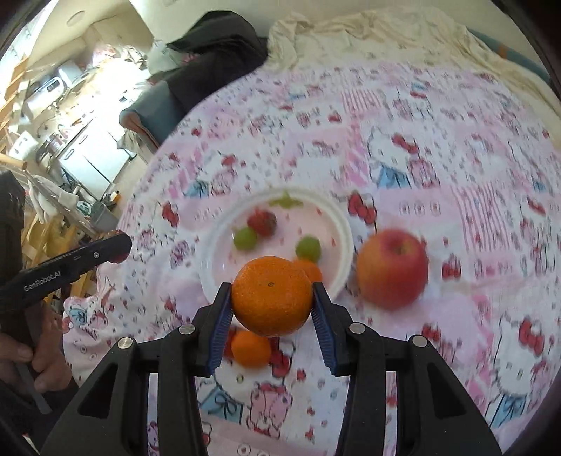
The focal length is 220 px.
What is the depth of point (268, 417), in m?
0.16
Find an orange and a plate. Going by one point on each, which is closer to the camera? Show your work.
Orange: at (271, 290), depth ≈ 10.0 cm
Plate: at (318, 217), depth ≈ 28.4 cm
Depths: 10.0 < 28.4
Closer to the camera: orange
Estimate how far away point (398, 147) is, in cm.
28.5
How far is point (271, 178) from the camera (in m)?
0.34
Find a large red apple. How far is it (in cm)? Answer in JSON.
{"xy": [392, 262], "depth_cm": 17.1}
